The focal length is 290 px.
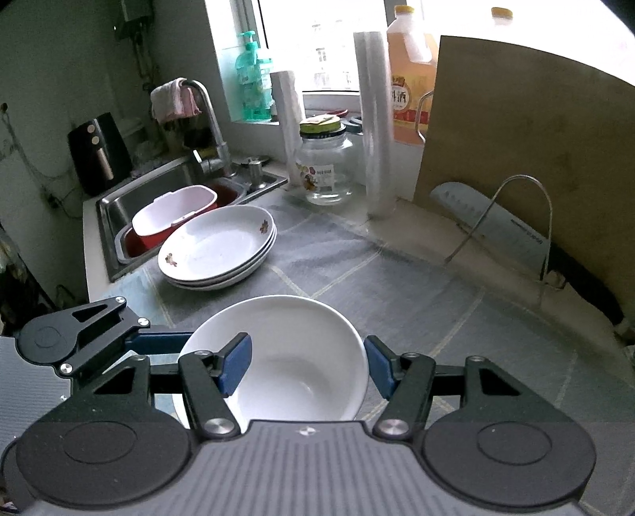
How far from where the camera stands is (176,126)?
1.005m

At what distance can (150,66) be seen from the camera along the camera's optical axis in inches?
40.67

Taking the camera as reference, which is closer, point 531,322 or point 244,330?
point 244,330

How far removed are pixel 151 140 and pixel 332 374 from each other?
58.43 inches

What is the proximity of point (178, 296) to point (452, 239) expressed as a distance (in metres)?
0.400

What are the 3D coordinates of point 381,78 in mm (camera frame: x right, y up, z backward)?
(88, 242, -341)

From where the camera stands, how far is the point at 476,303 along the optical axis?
1.008 feet

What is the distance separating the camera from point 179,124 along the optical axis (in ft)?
3.260

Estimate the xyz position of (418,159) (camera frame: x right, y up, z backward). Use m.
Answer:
(0.165, 0.162, -0.445)

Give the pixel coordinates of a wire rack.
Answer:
(550, 225)

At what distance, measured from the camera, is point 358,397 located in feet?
0.421

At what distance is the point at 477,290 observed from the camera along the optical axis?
323mm

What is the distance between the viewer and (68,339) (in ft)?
0.380

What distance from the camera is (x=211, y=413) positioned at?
0.195 feet

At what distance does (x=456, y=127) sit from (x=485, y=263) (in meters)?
0.183

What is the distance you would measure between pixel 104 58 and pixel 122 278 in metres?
1.569

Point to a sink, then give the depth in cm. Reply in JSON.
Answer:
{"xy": [119, 206], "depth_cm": 85.4}

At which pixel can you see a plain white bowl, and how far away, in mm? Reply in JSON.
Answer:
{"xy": [294, 357], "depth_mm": 165}

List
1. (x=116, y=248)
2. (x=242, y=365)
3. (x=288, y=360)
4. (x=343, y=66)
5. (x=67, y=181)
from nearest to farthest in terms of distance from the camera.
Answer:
(x=242, y=365) → (x=288, y=360) → (x=116, y=248) → (x=343, y=66) → (x=67, y=181)

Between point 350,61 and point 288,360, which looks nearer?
point 288,360
